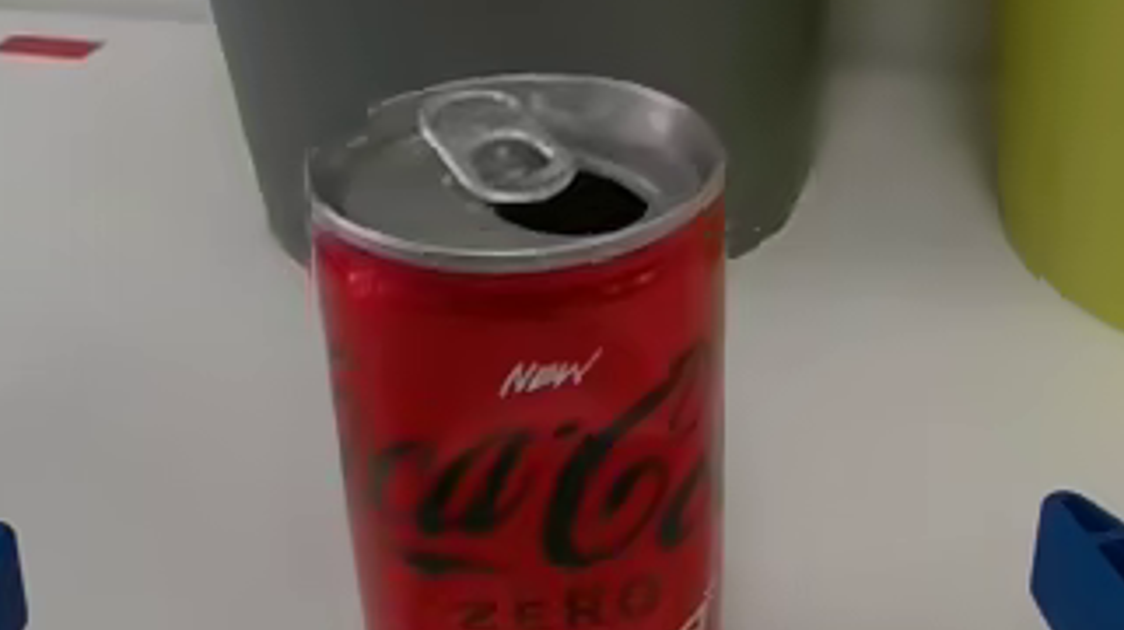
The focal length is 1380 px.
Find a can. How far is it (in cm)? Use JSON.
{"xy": [519, 337], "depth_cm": 15.2}
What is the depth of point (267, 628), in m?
0.244
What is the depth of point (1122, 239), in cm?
31.0
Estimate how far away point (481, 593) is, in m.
0.168
